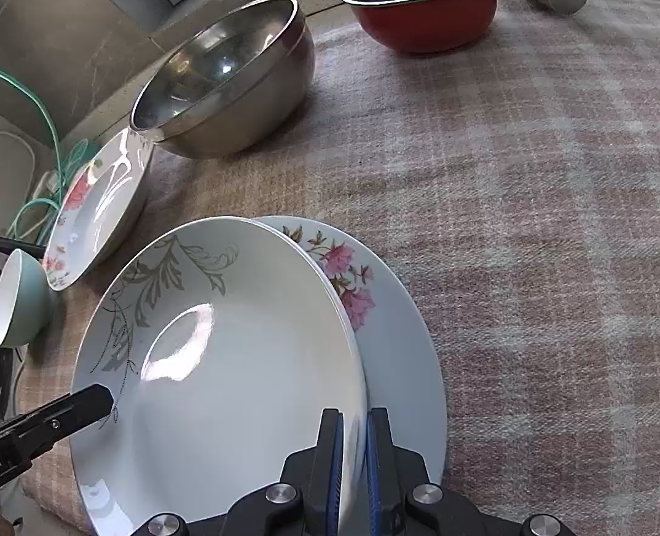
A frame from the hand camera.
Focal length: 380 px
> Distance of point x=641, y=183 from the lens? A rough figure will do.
0.15 m or so.
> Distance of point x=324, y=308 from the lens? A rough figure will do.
0.14 m or so.
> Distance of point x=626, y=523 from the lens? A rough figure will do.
0.09 m or so.
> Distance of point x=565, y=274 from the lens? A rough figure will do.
0.15 m or so.
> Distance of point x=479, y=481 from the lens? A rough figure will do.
0.13 m or so.
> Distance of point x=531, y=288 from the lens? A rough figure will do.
0.15 m or so.
